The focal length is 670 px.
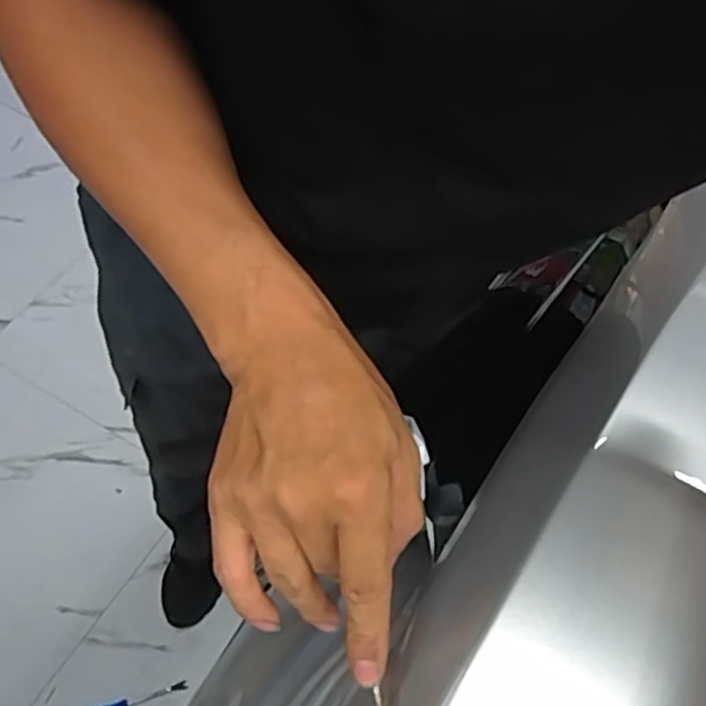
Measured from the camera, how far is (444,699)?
0.998 ft

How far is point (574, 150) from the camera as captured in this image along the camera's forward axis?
28.0 cm

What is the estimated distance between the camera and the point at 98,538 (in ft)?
4.41

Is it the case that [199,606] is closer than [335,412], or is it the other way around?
[335,412]

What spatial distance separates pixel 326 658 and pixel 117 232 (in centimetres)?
39.7

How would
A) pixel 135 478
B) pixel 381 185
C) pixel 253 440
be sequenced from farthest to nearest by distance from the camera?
1. pixel 135 478
2. pixel 381 185
3. pixel 253 440

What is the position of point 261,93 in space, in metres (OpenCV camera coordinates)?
(-0.046, -0.131, 0.351)

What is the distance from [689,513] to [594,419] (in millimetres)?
75

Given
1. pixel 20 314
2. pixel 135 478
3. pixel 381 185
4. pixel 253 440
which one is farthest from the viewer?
pixel 20 314

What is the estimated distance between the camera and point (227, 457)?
0.964ft

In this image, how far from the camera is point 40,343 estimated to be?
158.0 centimetres

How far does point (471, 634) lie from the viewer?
32.2cm

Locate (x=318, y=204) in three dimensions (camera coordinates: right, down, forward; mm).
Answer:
(-19, -85, 394)

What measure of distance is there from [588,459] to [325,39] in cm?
25.5

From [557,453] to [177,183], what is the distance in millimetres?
251

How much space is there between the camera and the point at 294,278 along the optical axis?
0.32 metres

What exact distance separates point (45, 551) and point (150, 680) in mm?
344

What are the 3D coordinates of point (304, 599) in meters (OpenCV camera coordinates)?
(-0.023, 0.117, 0.310)

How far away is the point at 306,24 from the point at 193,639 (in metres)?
1.18

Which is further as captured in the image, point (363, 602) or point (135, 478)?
point (135, 478)

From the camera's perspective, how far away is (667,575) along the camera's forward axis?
33.2cm

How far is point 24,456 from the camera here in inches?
56.99
